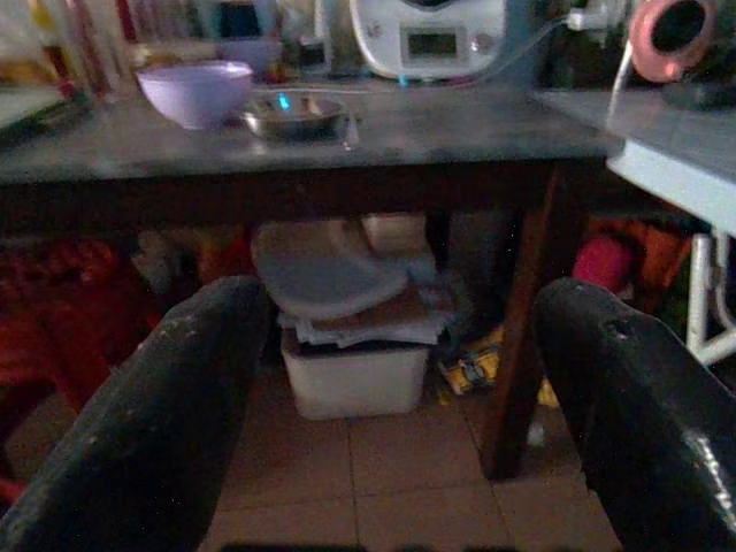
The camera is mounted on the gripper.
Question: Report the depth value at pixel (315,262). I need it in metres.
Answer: Approximately 1.006m

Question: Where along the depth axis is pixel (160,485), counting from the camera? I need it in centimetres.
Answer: Approximately 6.0cm

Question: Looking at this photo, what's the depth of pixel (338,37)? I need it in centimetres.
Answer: Approximately 91.5cm

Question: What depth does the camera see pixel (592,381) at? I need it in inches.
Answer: Approximately 3.0in

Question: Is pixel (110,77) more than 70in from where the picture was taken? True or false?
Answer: False

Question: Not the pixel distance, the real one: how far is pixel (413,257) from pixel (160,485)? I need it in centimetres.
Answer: Approximately 98.8cm

